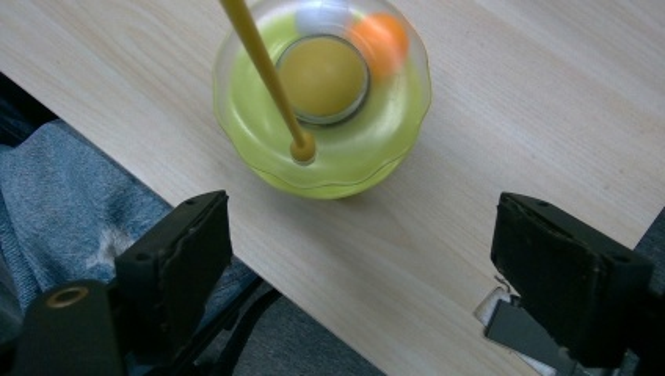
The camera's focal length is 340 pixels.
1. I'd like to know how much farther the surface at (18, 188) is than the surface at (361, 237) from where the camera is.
That's about 27 mm.
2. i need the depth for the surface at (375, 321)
It's roughly 173 mm from the lens.
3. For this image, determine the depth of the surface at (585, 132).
The surface at (585, 132) sits about 175 mm away.
